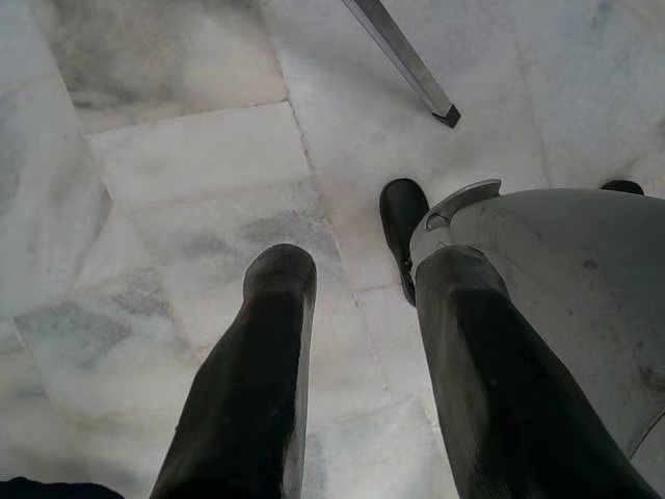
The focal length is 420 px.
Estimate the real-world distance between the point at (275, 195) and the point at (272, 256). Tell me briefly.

The estimated distance from the point at (272, 256) to the point at (275, 195) is 48.6cm.

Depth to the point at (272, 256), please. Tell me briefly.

Looking through the camera, the point at (272, 256) is about 9.4cm away.

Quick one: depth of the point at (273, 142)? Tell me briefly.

The point at (273, 142) appears at a camera distance of 55.5cm.

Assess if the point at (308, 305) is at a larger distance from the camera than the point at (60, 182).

No

